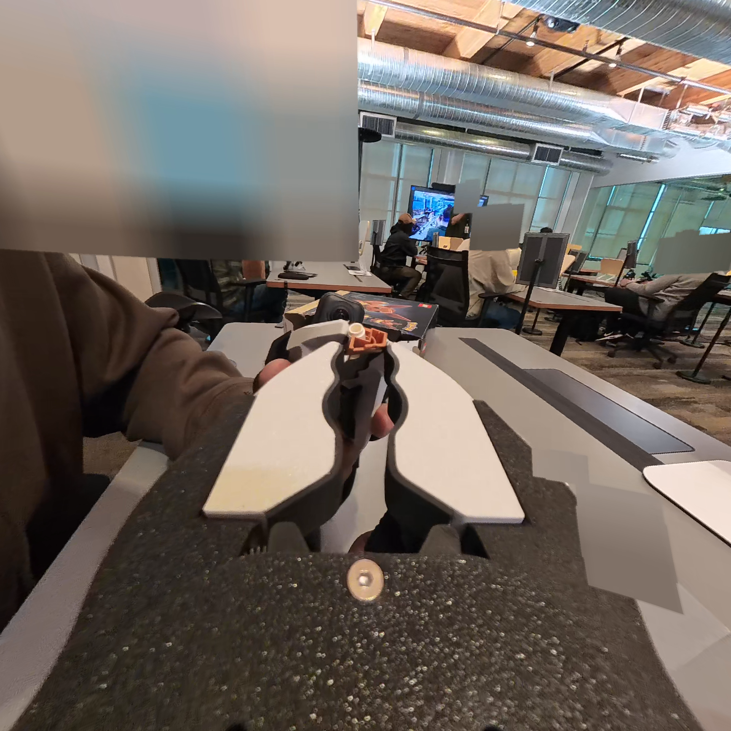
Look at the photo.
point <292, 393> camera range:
4 inches
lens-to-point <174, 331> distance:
14 inches
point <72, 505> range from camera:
11 inches
